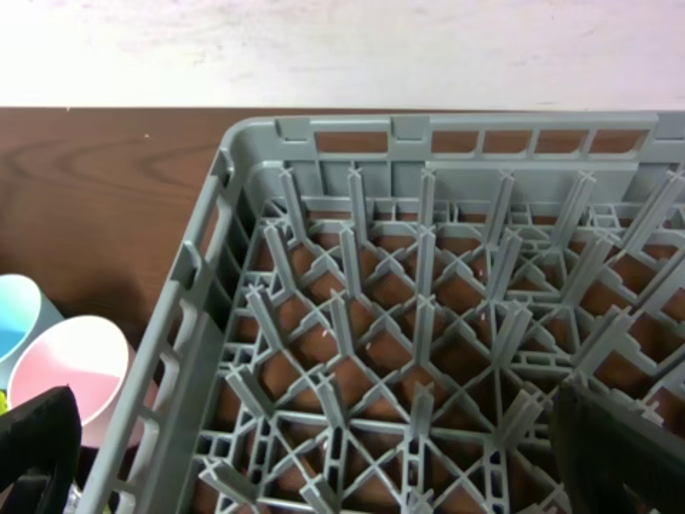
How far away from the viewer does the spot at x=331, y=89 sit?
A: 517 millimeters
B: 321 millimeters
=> A
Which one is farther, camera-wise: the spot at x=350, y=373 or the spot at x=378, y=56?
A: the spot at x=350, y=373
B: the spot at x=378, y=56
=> B
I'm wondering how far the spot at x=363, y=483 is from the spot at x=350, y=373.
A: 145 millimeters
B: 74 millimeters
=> B
